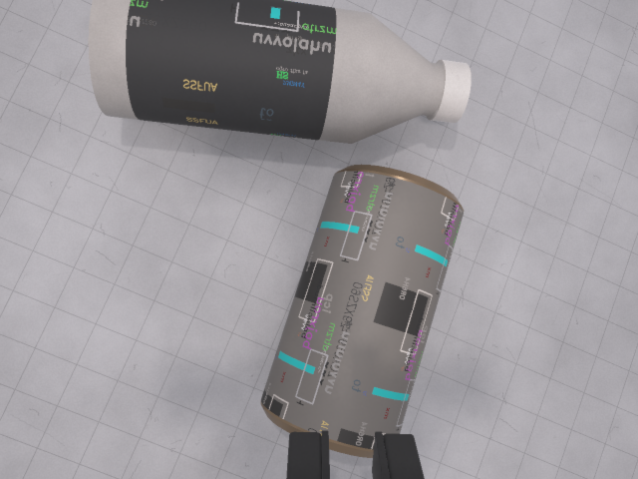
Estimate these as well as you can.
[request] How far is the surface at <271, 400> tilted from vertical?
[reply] 24°
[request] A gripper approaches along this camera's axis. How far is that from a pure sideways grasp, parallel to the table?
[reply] 81°
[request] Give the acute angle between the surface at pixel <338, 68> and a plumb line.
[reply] 75°
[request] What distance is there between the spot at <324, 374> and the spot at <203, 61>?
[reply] 142 millimetres
